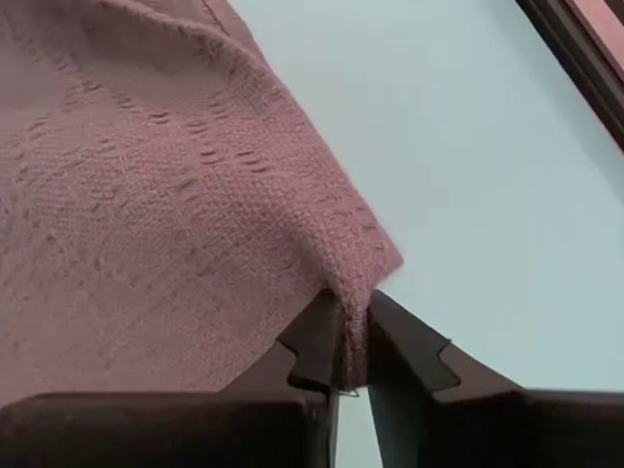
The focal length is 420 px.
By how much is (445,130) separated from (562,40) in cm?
12.2

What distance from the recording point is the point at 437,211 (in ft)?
0.951

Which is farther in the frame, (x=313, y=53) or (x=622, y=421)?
(x=313, y=53)

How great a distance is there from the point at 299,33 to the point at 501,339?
250 mm

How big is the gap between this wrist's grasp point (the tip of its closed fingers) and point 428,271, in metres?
0.186

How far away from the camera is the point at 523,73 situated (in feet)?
1.047

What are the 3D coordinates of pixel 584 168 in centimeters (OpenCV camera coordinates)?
(20.5, -5.0, 31.8)

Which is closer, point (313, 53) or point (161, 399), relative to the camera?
point (161, 399)

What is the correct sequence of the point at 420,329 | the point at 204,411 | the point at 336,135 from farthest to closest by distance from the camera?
1. the point at 336,135
2. the point at 420,329
3. the point at 204,411

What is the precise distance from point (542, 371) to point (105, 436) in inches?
12.52

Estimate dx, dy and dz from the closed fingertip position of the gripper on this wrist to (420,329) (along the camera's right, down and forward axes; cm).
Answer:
(1.2, -0.1, -2.9)

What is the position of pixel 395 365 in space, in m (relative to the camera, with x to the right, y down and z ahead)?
(0.015, 0.024, 0.077)

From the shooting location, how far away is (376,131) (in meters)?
0.289

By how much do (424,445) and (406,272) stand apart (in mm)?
218

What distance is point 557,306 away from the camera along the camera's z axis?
0.976 feet

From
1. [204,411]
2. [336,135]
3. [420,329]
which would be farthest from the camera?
[336,135]

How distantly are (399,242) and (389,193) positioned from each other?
3.4 centimetres

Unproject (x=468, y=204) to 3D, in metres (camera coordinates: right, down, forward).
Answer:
(0.110, -0.020, 0.295)

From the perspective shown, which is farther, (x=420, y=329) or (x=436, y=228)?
(x=436, y=228)

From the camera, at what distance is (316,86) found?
28.4 cm

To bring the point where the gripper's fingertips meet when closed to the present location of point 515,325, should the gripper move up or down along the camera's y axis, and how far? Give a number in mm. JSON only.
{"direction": "down", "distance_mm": 44}

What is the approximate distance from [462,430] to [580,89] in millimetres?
358

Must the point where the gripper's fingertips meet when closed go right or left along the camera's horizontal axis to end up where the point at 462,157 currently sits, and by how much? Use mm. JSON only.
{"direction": "right", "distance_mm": 97}

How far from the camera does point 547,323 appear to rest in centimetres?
29.4

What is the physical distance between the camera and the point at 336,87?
287 millimetres

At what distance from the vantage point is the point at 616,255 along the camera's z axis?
0.313 metres

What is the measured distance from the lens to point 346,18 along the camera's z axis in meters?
0.296
